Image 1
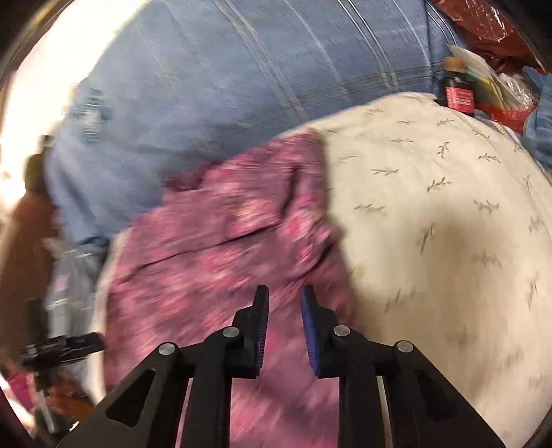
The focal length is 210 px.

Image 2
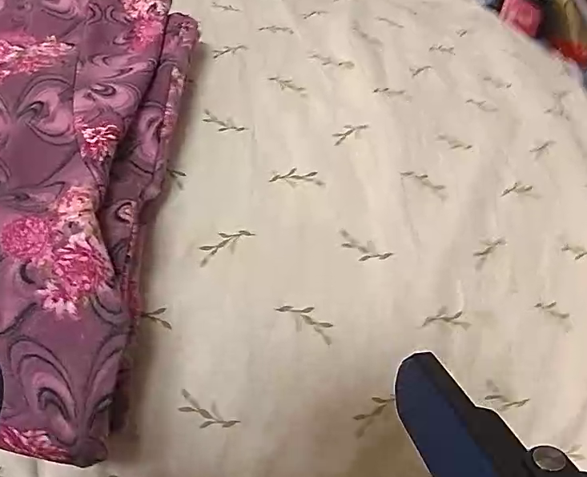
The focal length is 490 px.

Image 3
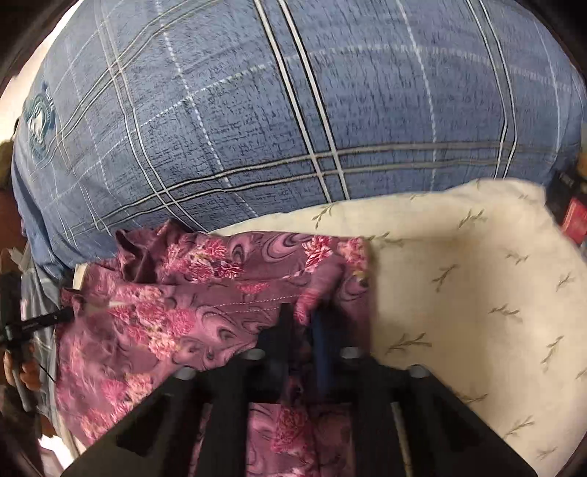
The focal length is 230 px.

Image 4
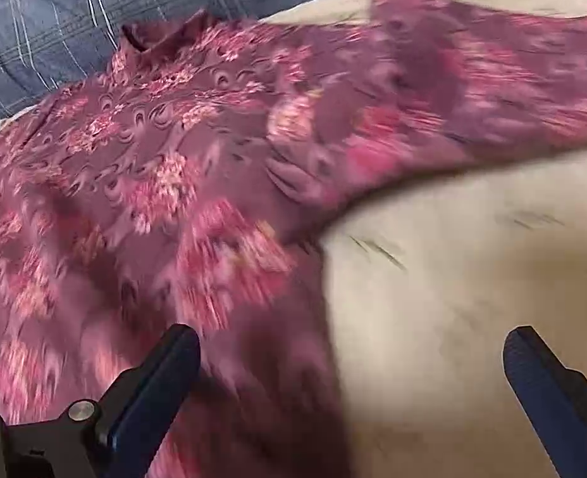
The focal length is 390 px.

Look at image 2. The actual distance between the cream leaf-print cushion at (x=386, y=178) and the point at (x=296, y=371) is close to 11.7 cm.
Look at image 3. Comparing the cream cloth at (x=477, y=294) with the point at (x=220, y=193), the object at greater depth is the point at (x=220, y=193).
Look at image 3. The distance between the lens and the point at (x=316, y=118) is 13.1 cm.
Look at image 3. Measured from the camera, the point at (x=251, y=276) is 16.2 cm away.
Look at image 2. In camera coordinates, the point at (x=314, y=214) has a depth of 23.7 cm.
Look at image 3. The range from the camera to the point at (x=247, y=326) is 13.5 cm.
